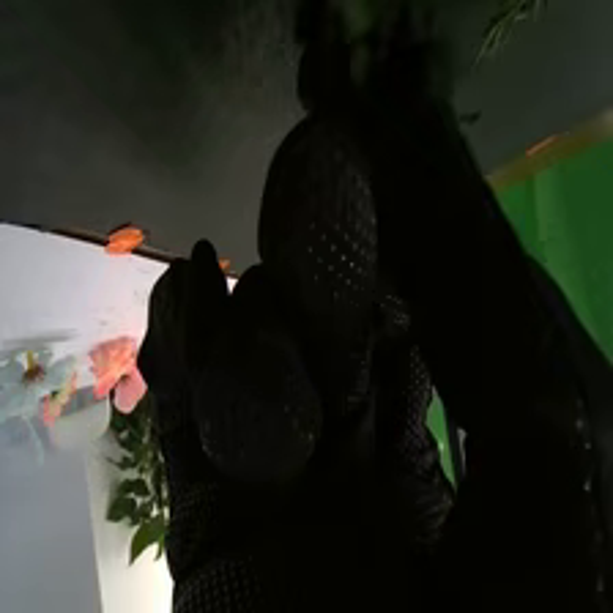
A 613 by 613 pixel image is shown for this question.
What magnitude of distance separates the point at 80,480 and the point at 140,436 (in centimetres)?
44.9

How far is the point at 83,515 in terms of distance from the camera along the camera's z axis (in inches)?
95.52

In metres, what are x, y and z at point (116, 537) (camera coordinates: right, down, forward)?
(-1.622, 1.103, 2.574)

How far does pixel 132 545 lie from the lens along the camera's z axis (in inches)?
102.68

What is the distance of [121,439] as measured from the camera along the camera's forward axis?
2.658 m

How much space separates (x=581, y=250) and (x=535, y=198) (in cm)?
18.1

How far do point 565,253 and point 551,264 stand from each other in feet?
0.153

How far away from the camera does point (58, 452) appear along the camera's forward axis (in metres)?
2.457

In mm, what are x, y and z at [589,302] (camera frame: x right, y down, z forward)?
(1000, -4, 1093)

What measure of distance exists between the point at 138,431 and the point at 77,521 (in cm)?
55.1

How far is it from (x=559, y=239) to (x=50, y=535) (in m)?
3.468

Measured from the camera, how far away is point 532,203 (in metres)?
1.181

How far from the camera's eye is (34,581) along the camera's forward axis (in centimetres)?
244.6

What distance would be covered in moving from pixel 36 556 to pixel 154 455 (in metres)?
0.948

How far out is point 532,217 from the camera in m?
1.178

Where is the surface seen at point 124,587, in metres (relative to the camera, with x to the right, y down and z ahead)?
(-1.558, 1.341, 2.581)

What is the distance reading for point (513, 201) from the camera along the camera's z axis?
1.208 metres

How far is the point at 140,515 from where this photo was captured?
2.706 m
